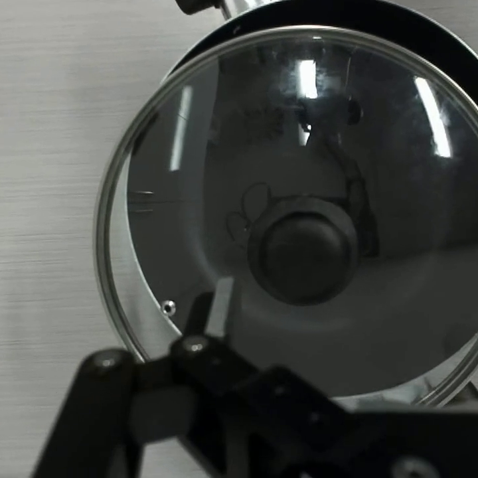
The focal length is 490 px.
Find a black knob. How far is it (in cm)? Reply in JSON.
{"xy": [302, 243], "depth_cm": 23.9}
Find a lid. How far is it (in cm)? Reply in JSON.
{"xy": [331, 239], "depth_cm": 23.8}
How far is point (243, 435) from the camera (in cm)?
9.5
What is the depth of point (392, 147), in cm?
27.1
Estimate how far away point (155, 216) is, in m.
0.292
